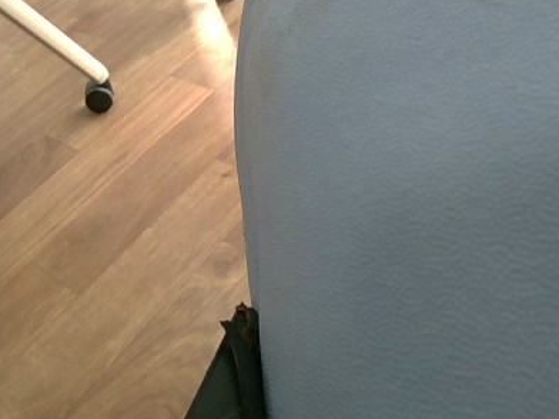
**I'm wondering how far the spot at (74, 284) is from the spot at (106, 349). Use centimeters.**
11.4

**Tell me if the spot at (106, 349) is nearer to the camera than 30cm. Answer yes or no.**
no

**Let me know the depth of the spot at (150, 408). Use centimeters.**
58.8

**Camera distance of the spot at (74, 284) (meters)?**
0.709

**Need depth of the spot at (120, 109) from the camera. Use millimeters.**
943

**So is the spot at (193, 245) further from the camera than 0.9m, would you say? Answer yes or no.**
no

